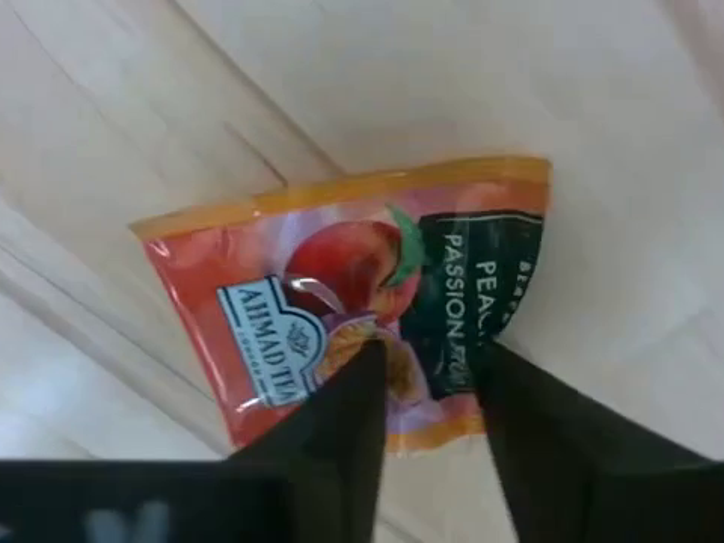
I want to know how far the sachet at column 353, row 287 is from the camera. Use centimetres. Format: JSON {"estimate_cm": 9.7}
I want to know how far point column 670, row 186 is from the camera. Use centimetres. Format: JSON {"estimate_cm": 9.3}
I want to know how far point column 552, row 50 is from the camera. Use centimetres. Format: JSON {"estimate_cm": 8.6}
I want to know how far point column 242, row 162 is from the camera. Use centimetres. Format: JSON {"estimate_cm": 9.6}
